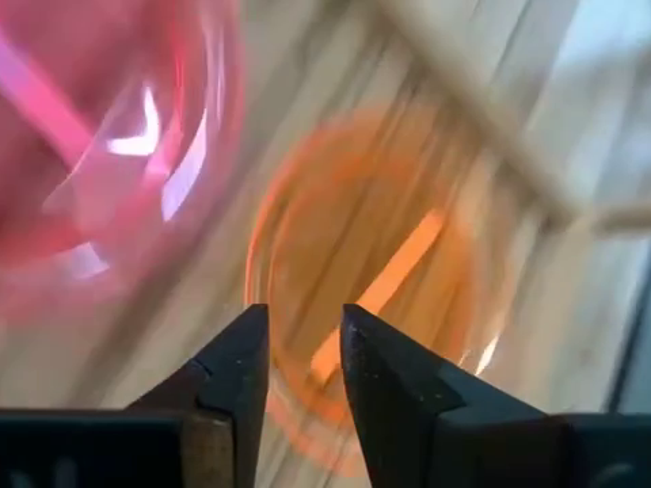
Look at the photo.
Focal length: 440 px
Give the along-axis distance from the fingertip plane to the pink plate at (37, 122). Report lengths in millimeters. Return JSON.
Answer:
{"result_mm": 54}
What lateral offset separates the pink plate at (37, 122) from the gripper's fingertips (millimeters)? Return JSON. Use signs: + is right.
Answer:
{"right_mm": -88}
Guess how far the orange plate at (376, 271) is from the lens. Report lengths in millimeters. Return JSON.
Answer:
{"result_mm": 218}
Could you work out how far sideways the hand has to go to line up with the orange plate at (376, 271) (millimeters)? Return JSON. Positive means right.
Answer:
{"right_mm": 42}
In the wrist camera, up or down from the end effector centerline, how far is the pink plate at (37, 122) (millimeters)? Return JSON. Count down as positive.
Answer:
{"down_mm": -45}
